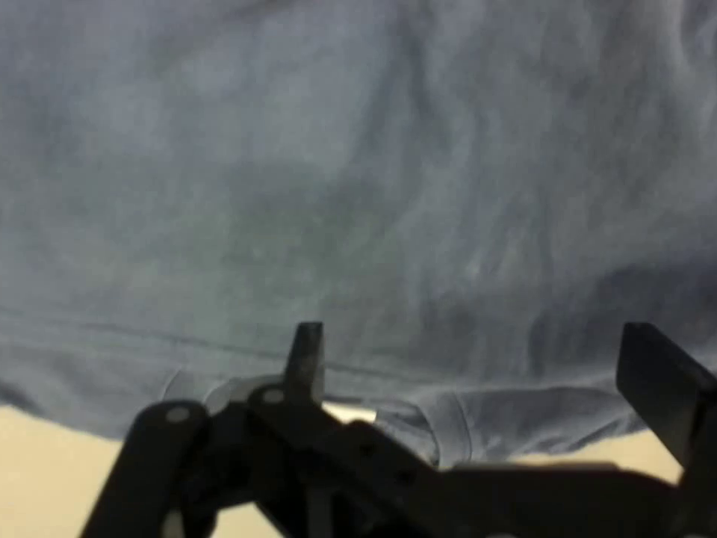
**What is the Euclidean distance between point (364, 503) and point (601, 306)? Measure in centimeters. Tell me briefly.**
Point (364, 503) and point (601, 306) sit about 20.8 cm from each other.

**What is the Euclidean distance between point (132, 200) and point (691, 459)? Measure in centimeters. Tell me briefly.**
Point (132, 200) and point (691, 459) sit about 19.8 cm from each other.

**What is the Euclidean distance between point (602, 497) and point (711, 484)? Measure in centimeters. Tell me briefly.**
Point (602, 497) and point (711, 484) sit about 1.6 cm from each other.

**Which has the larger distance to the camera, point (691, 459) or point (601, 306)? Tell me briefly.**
In this photo, of point (691, 459) and point (601, 306), the more distant one is point (601, 306).

